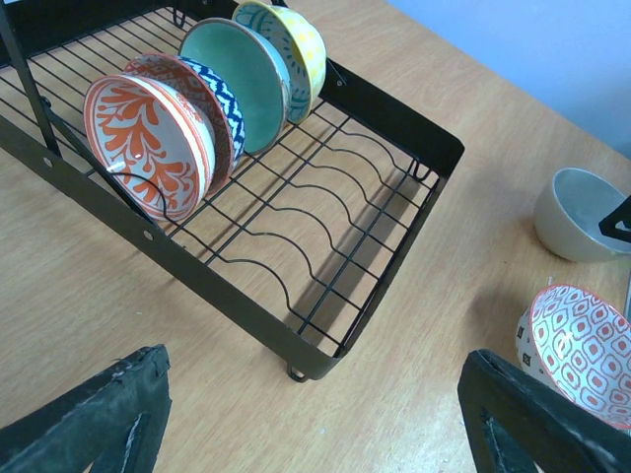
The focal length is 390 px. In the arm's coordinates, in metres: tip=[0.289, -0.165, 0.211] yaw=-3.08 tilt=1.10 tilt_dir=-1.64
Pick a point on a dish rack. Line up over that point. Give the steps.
Dish rack: at (297, 250)
Spot straight below the gripper: (238, 457)
Error right in the picture: about 0.032 m
Error up in the picture: about 0.167 m
Picture right, in the arm's axes = (cos(yaw), sin(yaw)) = (cos(-3.08), sin(-3.08)) = (-0.998, -0.062)
Picture up, in the arm's axes = (-sin(yaw), cos(yaw)) = (0.062, -0.998)
Move = error right * picture right + error up * picture up = 0.032 * (-0.998, -0.062) + 0.167 * (0.062, -0.998) = (-0.022, -0.169) m
Target = tip + move = (0.289, -0.165) + (-0.022, -0.169) = (0.267, -0.334) m
Distance to move = sqrt((-0.022)^2 + (-0.169)^2) = 0.170 m
Lined up to begin with (within 0.02 m)? 0.170 >= 0.02, so no
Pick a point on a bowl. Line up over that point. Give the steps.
Bowl: at (148, 133)
Spot straight below the gripper: (238, 457)
Error right in the picture: about -0.111 m
Error up in the picture: about 0.231 m
Picture right, in the arm's axes = (cos(yaw), sin(yaw)) = (cos(-3.08), sin(-3.08)) = (-0.998, -0.062)
Picture up, in the arm's axes = (-sin(yaw), cos(yaw)) = (0.062, -0.998)
Move = error right * picture right + error up * picture up = -0.111 * (-0.998, -0.062) + 0.231 * (0.062, -0.998) = (0.125, -0.224) m
Target = tip + move = (0.289, -0.165) + (0.125, -0.224) = (0.414, -0.389) m
Distance to move = sqrt(0.125^2 + (-0.224)^2) = 0.257 m
Lined up to begin with (within 0.02 m)? 0.257 >= 0.02, so no
